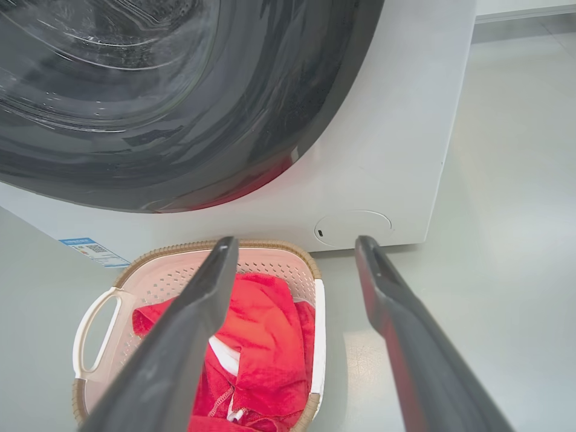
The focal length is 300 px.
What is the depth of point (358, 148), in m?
0.33
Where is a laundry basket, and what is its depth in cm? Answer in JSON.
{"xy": [152, 281], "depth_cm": 43.6}
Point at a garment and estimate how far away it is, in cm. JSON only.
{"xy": [256, 373], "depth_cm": 33.6}
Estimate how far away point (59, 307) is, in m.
0.60
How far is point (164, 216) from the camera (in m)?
0.42
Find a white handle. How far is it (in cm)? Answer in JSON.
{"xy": [114, 293], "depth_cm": 40.0}
